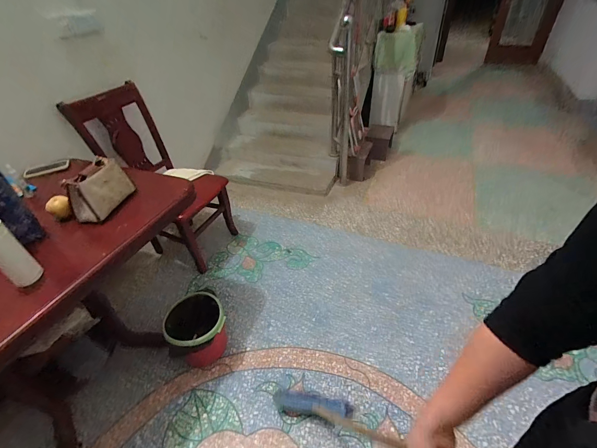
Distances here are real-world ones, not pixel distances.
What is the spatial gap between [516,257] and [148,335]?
6.728 ft

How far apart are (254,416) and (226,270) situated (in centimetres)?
80.6

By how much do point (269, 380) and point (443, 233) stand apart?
1.391m

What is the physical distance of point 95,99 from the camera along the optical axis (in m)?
1.398

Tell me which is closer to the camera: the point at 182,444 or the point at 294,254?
the point at 182,444

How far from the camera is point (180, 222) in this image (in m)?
1.546

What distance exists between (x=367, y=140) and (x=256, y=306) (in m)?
1.839

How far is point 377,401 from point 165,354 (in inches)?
37.88

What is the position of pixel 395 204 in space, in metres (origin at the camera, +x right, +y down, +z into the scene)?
(0.734, -0.148, 2.273)

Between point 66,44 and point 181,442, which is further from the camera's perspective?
point 66,44

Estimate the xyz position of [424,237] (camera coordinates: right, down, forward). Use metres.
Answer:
(0.820, 0.087, 1.960)

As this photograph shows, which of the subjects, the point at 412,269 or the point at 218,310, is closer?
the point at 218,310

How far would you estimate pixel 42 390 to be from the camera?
109.7cm

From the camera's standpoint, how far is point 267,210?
7.189ft

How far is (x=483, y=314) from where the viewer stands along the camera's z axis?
4.973ft

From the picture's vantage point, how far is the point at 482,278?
1748mm

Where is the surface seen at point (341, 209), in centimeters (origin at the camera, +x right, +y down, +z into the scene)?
(31.3, -10.4, 218.3)

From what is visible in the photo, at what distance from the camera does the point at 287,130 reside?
9.205ft

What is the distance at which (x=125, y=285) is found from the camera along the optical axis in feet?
5.402

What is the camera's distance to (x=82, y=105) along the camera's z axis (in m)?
1.367

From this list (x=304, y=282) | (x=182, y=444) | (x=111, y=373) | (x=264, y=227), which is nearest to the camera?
(x=182, y=444)

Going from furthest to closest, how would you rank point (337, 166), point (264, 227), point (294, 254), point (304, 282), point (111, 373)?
point (337, 166) > point (264, 227) > point (294, 254) > point (304, 282) > point (111, 373)

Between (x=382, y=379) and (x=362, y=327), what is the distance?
0.809ft
